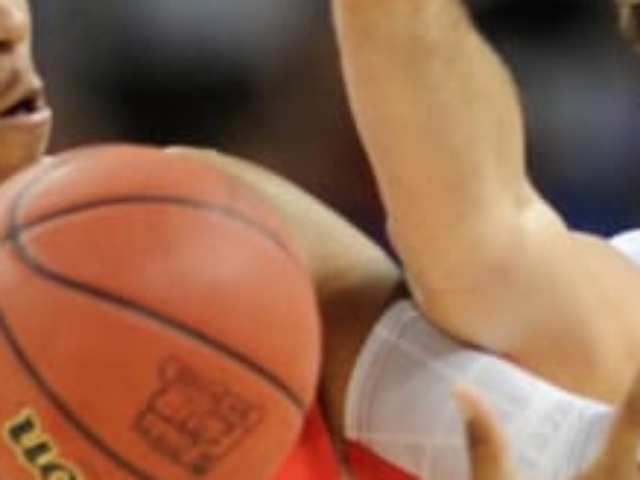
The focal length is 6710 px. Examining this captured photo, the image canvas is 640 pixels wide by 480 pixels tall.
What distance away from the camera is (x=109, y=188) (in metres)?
8.33

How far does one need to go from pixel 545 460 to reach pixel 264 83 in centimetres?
1419

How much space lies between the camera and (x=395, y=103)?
28.9ft

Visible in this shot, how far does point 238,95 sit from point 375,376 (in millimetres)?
14235

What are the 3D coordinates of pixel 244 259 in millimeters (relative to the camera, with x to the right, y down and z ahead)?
(-94, 23, 8266)

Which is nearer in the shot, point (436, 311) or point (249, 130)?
point (436, 311)

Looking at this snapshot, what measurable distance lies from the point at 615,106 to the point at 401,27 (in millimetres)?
13919

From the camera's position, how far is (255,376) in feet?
26.8

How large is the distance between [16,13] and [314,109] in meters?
12.8

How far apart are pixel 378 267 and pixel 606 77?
44.1 feet

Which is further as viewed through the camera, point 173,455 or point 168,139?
point 168,139

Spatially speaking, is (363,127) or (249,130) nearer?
(363,127)

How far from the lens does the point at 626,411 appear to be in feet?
25.4

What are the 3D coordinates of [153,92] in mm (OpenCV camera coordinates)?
(-587, -520, 23643)

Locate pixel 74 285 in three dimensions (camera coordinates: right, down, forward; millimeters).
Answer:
(-298, 55, 8157)

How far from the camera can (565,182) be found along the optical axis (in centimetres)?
2248

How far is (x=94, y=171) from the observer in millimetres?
8376

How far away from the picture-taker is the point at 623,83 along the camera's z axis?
74.9 feet

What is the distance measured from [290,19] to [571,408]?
14.4 meters

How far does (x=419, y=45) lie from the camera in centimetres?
877

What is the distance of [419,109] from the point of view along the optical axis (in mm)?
8836
